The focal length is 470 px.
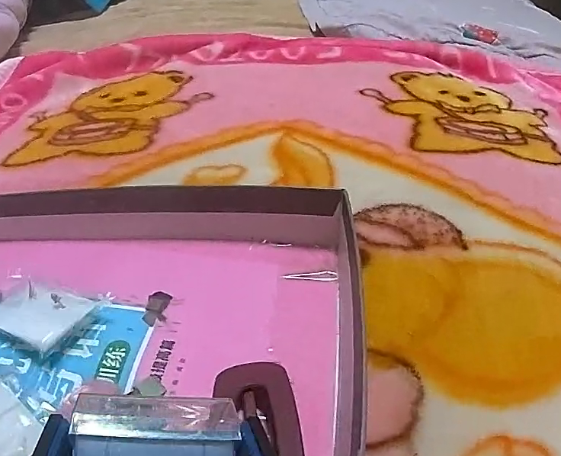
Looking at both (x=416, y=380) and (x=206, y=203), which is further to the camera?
(x=206, y=203)

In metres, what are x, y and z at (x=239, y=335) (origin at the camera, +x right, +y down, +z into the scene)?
(-0.020, 0.053, 0.226)

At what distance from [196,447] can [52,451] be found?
0.03m

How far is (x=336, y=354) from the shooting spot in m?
0.22

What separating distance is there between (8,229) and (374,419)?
0.27 metres

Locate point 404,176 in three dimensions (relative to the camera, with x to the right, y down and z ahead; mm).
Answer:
(96, -41, 351)

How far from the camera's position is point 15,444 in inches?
6.26

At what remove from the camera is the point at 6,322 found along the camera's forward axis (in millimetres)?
213

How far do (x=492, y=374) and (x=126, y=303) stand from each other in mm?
197

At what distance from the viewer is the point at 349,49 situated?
0.57m

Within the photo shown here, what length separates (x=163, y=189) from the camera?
27.6 centimetres

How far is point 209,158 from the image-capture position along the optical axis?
373mm

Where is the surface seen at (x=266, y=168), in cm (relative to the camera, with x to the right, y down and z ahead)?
(-1.0, -4.5, 35.9)

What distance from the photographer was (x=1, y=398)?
16.9 cm

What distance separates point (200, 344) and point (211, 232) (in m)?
0.08

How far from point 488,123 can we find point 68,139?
421 mm

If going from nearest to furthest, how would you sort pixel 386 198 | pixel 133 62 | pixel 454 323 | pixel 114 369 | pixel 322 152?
pixel 114 369
pixel 454 323
pixel 386 198
pixel 322 152
pixel 133 62

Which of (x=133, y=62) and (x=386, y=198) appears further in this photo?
(x=133, y=62)

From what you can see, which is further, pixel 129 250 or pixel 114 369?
pixel 129 250

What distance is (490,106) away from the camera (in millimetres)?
473

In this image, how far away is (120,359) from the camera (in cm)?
20.8

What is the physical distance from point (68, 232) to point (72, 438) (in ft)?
0.73

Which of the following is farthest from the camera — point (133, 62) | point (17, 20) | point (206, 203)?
point (17, 20)
